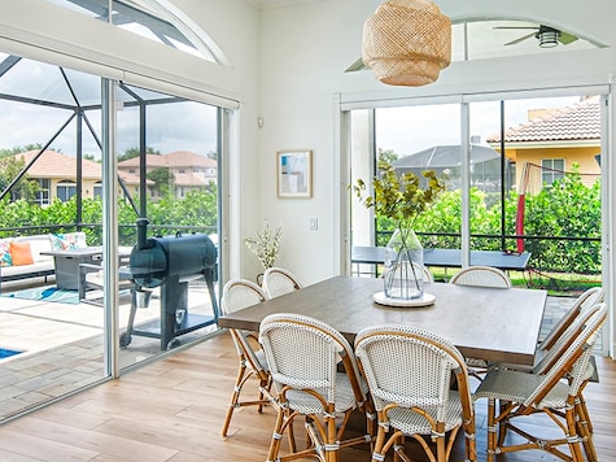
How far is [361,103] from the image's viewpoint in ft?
17.0

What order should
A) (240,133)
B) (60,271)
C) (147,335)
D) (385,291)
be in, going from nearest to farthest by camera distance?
(385,291) → (60,271) → (147,335) → (240,133)

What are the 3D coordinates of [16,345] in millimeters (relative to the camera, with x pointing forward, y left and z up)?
(3529, 1864, -736)

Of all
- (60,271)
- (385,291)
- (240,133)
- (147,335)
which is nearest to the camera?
(385,291)

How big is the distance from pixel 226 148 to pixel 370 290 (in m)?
2.57

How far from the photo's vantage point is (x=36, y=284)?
3.62m

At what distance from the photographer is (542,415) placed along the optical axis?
315 centimetres

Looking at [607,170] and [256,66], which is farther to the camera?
[256,66]

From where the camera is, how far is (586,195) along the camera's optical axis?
14.6 ft

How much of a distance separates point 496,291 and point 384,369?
1.62 meters

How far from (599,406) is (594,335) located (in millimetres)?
1469

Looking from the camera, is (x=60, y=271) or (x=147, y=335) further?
(x=147, y=335)

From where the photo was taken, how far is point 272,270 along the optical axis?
3.72 metres

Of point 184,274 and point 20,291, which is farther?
point 184,274

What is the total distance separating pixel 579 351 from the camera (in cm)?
211

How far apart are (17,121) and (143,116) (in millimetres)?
1075

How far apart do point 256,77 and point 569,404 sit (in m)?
4.51

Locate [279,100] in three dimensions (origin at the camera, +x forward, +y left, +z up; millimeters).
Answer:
(5636, 298, 1396)

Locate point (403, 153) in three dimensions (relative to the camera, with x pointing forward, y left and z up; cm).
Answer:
(511, -95, 76)

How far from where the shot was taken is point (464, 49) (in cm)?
478

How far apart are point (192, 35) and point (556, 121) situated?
339 centimetres

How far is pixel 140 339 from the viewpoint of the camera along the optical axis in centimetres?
440

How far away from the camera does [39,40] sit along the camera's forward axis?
3.38 m
